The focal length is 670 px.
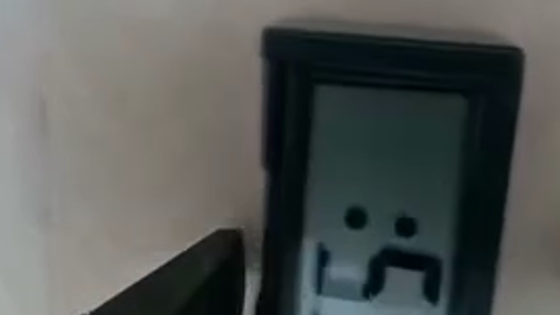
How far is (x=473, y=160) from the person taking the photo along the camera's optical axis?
0.093 meters

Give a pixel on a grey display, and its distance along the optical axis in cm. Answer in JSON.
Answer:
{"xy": [386, 235], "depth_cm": 9.7}

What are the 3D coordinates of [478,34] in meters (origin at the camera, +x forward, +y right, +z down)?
(0.093, 0.028, -0.018)

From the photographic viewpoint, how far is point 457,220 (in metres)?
0.096

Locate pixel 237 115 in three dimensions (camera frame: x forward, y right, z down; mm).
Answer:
(101, -6, -6)

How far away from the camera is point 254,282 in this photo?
0.108 m

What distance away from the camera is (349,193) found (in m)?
0.096

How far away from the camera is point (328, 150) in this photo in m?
0.094

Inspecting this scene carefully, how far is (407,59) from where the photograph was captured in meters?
0.090

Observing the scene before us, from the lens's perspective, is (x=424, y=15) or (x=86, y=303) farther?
(x=86, y=303)

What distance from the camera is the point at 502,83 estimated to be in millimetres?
91

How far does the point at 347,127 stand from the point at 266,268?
0.025 metres

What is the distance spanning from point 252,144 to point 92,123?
25 mm

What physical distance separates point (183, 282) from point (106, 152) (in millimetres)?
29

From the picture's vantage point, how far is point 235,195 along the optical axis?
0.342ft
